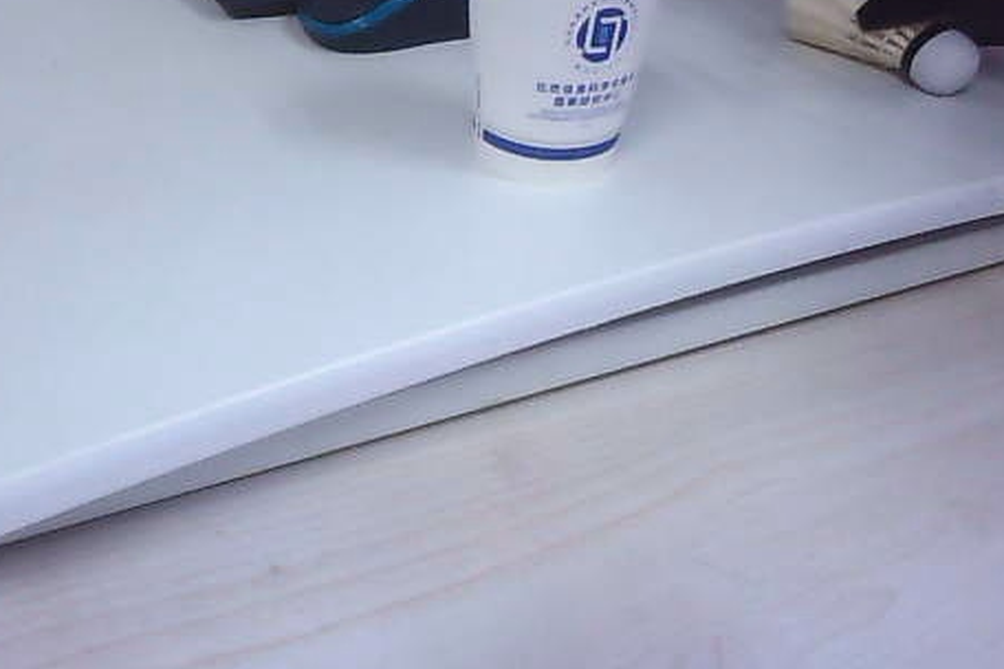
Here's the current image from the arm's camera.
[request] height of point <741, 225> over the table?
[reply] approximately 0.000 metres
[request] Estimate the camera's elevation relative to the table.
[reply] approximately 0.167 metres
